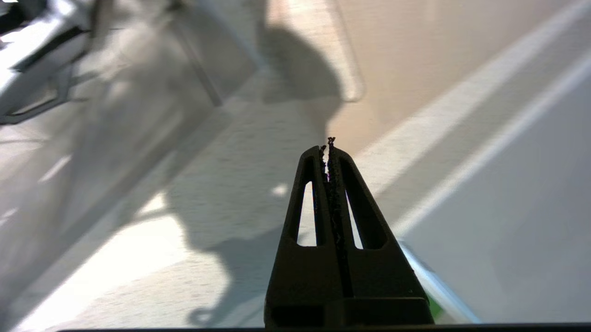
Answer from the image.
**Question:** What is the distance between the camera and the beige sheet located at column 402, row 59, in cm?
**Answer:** 23.5cm

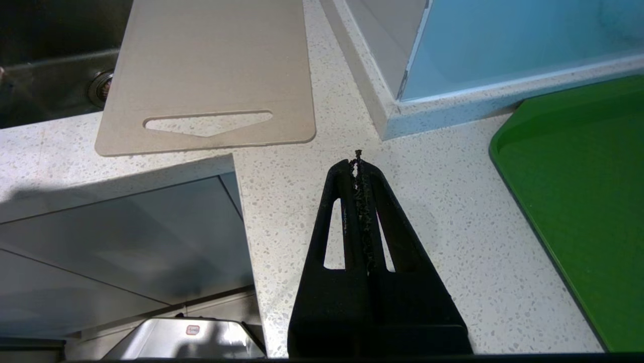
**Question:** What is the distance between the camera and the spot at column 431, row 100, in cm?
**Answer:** 32.2cm

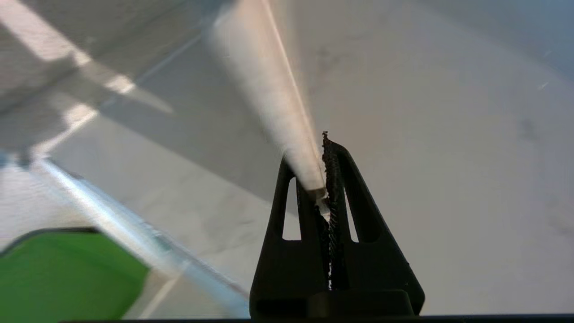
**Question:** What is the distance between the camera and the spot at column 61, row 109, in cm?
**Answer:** 24.6cm

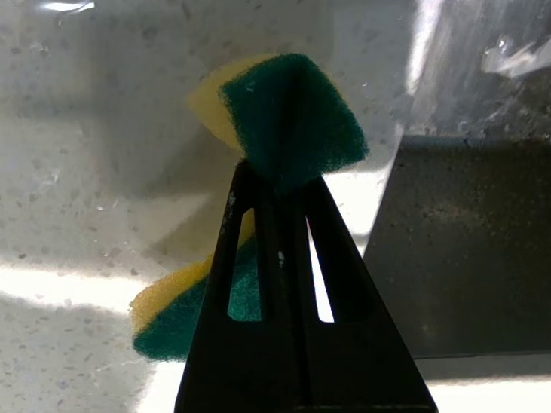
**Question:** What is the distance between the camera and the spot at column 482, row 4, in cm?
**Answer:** 36.0cm

